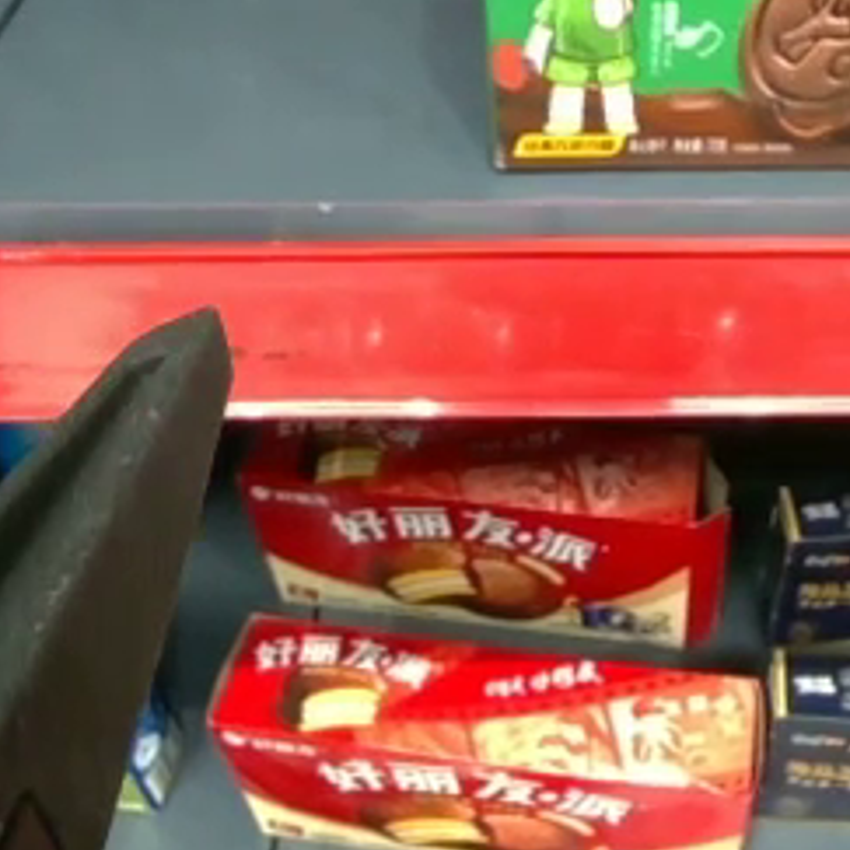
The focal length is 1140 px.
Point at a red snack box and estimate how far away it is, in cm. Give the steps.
Location: (564, 767)
Edge pixels: (210, 720), (754, 791)
Span in pixels = sqrt((754 - 210)^2 + (791 - 720)^2) = 549 px
Actual span: about 23.2 cm
Depth = focal length * actual span / span in pixels = 1140 * 23.2 / 549 = 48.2 cm
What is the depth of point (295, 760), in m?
0.495
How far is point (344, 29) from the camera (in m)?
0.306
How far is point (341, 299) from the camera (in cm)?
26.0
